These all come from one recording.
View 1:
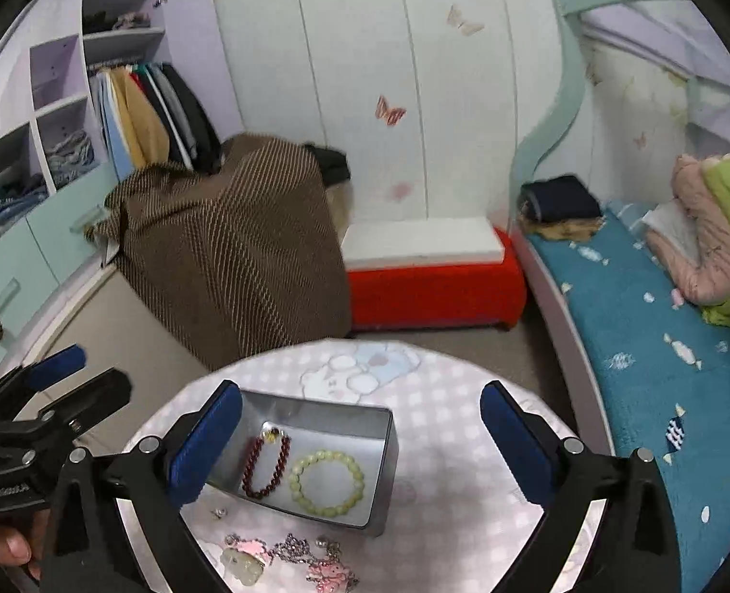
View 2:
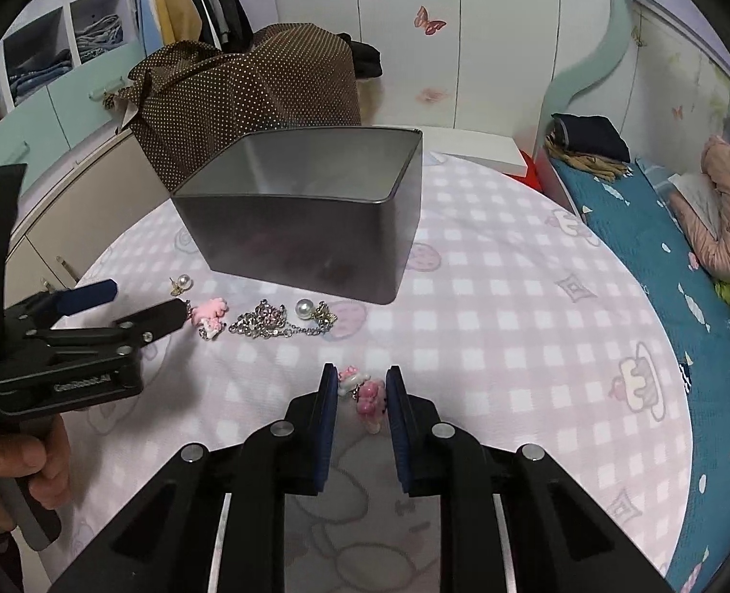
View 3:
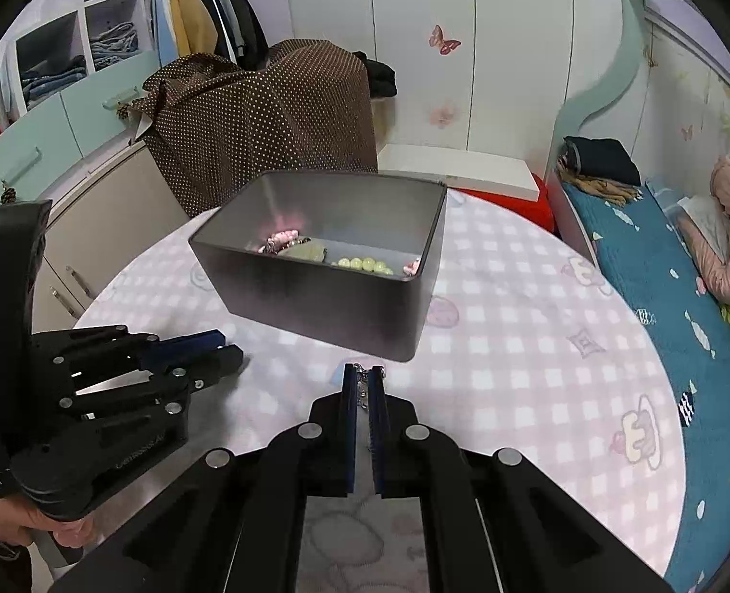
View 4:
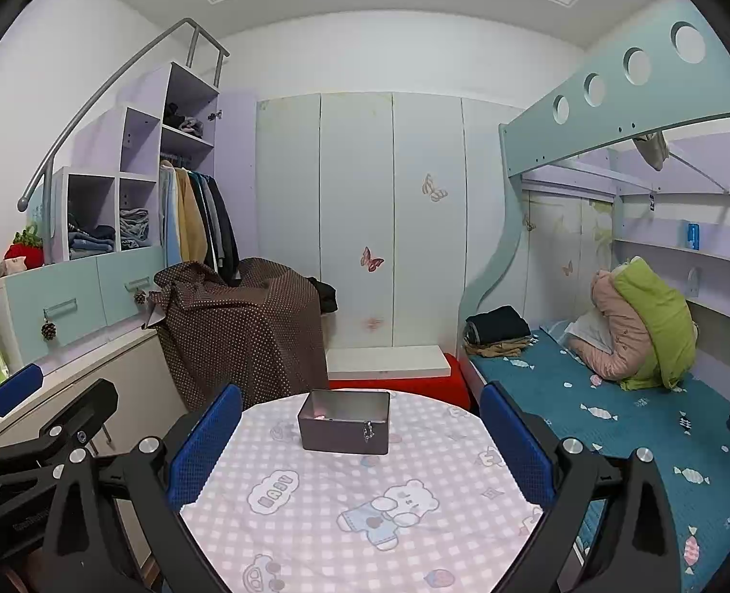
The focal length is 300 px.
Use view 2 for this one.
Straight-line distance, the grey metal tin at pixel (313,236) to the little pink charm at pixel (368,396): 8.0 centimetres.
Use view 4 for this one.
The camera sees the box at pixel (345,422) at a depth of 42.1 centimetres.
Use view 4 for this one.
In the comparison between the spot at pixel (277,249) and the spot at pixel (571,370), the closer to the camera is the spot at pixel (571,370).
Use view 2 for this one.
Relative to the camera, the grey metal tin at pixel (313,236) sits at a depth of 14.2 centimetres.
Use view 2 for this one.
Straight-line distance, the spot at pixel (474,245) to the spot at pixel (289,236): 12.3 centimetres.
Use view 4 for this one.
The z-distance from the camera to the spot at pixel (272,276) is 129.6 centimetres.
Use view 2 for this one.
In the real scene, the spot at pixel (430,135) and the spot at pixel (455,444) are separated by 122.5 centimetres, point to point.
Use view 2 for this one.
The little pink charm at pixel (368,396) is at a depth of 12.9 centimetres.
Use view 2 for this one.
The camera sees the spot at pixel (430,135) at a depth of 105.2 centimetres.
